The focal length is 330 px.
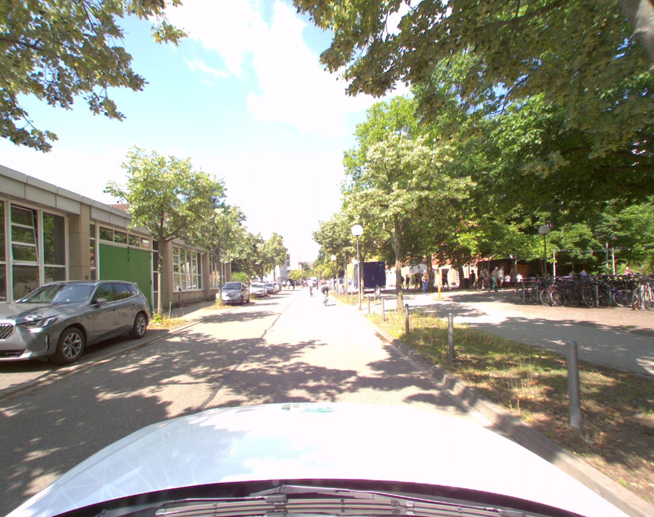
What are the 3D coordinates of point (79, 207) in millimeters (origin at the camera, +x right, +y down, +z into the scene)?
(-9264, -1864, 11763)

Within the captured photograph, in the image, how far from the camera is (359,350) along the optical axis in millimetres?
7145

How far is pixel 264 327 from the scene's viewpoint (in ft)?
35.2

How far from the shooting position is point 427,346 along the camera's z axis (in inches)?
273

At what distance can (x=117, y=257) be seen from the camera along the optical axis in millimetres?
14894

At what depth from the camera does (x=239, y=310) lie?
17.8 meters

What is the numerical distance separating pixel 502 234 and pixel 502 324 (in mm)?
24698

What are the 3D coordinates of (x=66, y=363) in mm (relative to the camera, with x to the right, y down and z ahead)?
(-5074, 1998, 5909)

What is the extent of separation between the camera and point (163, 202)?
1143 cm

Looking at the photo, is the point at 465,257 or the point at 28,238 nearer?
the point at 28,238

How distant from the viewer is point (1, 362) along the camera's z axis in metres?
6.22

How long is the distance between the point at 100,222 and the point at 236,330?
806 cm

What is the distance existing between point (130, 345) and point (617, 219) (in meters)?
34.7

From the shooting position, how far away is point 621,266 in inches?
1153

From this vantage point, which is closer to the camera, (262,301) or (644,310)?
(644,310)

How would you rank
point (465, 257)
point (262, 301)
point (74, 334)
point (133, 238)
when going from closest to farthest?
point (74, 334)
point (133, 238)
point (262, 301)
point (465, 257)

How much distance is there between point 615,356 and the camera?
5573 millimetres

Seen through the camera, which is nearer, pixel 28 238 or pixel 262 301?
pixel 28 238

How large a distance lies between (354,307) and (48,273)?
13.5 m

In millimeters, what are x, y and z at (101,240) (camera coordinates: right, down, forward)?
(-9804, -766, 13626)

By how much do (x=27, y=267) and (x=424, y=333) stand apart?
12089 millimetres

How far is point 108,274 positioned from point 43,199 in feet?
15.4

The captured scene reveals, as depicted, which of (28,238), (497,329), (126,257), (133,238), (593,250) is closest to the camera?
(497,329)
